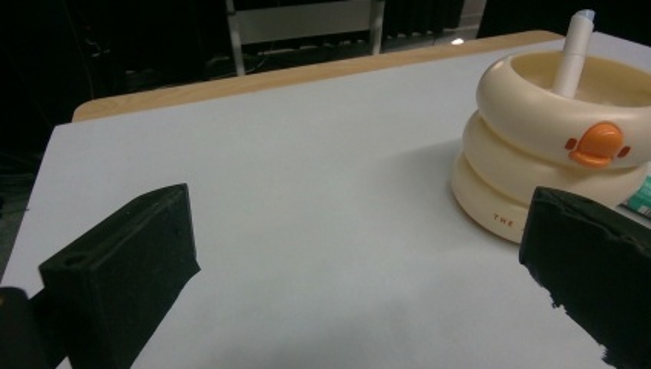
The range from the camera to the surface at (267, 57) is 202.1 cm.
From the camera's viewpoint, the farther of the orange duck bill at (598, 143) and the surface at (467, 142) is the surface at (467, 142).
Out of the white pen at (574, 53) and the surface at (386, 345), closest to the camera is the surface at (386, 345).
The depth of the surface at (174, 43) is 154.9 cm.
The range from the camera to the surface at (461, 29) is 252.5 cm.
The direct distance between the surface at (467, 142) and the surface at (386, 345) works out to 13.7 cm.
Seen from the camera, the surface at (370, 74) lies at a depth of 42.5 cm.
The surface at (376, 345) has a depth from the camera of 17.1 cm.
